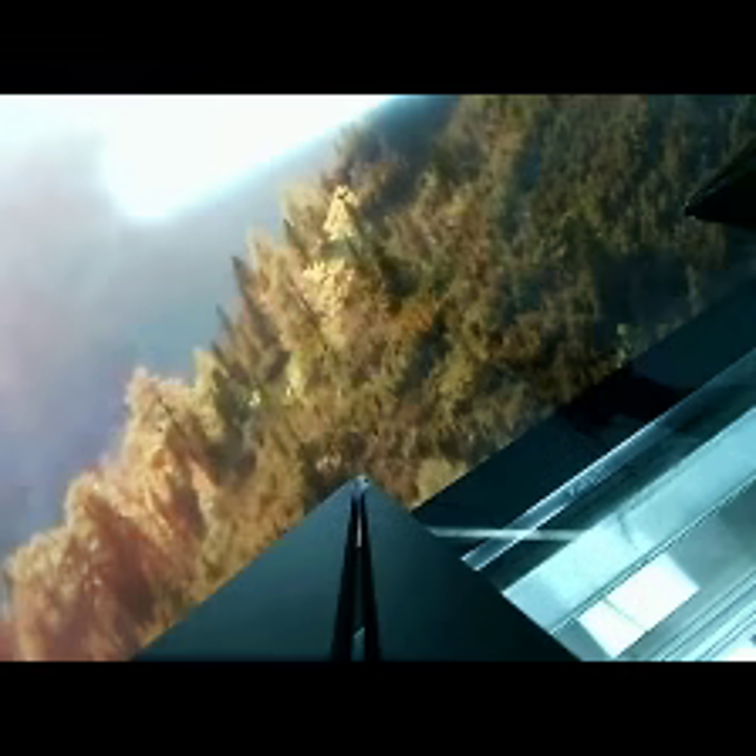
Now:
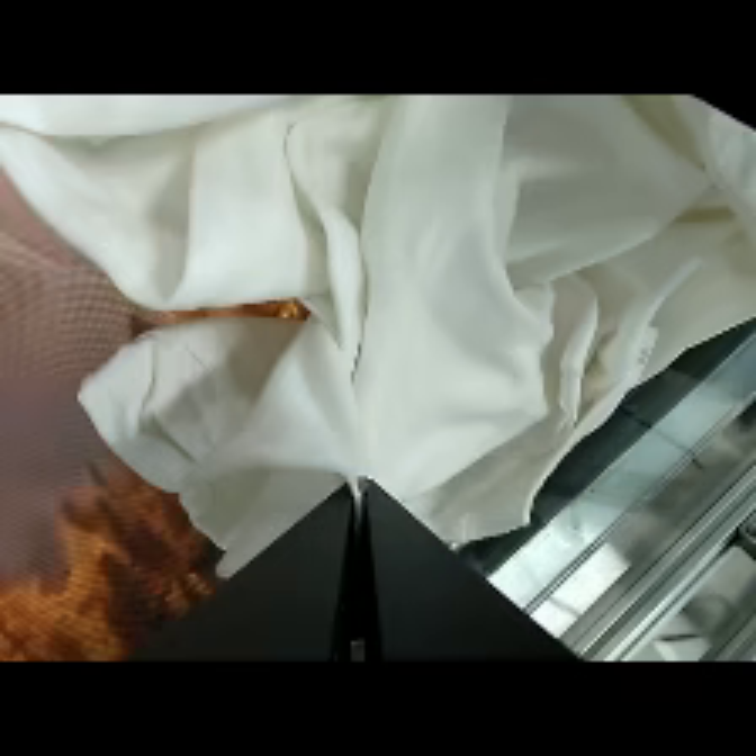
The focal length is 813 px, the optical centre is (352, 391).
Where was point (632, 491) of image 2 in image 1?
[681, 508]
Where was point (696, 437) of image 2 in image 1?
[745, 467]
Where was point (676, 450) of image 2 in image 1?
[724, 477]
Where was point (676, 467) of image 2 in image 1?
[728, 493]
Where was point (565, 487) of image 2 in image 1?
[608, 495]
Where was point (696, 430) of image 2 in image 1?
[743, 460]
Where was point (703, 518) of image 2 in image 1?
out of view
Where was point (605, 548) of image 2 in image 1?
[662, 559]
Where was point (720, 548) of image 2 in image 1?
out of view
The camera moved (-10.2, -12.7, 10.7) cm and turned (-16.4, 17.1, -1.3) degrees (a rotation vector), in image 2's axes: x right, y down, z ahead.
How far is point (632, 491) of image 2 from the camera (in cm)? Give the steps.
In image 1: (681, 508)
Lens distortion: small
Without the rotation = (681, 508) rotated by (16.4, -17.1, 1.3) degrees = (421, 276)
Shift in y = 276 - 491 = -215 px
Pixels from centre = 276 - 391 = -115 px
Depth = (focal length * move down - pixels from centre * move ahead) / shift = (813 * (-12.7) - (-115) * 10.7) / (-215) = (-10325.1 - (-1230.5)) / (-215) = -9094.6 / (-215) = 42.3 cm
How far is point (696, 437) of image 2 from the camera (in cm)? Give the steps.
In image 1: (745, 467)
Lens distortion: small
Without the rotation = (745, 467) rotated by (16.4, -17.1, 1.3) degrees = (479, 240)
Shift in x = 479 - 696 = -217 px
Pixels from centre = 479 - 352 = 127 px
Depth = (focal length * move right - pixels from centre * move ahead) / shift = (813 * (-10.2) - 127 * 10.7) / (-217) = (-8292.6 - 1358.9) / (-217) = -9651.5 / (-217) = 44.5 cm
